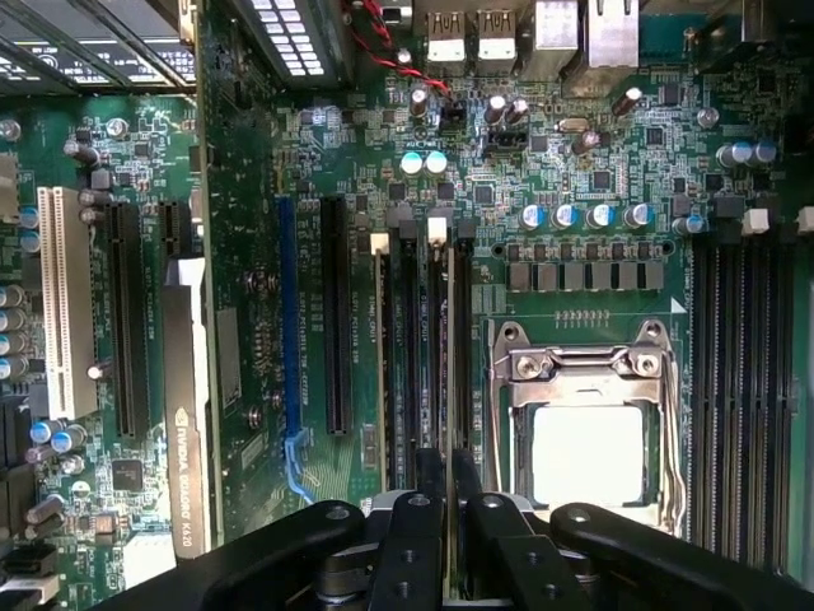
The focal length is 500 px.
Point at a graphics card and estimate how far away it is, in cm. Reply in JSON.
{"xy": [183, 396], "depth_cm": 12.8}
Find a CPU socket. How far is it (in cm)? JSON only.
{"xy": [584, 446], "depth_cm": 19.2}
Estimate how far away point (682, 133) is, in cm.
19.3
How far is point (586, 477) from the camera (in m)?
0.192
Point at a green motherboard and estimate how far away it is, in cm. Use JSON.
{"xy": [253, 318], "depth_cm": 15.5}
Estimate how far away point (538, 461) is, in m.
0.192
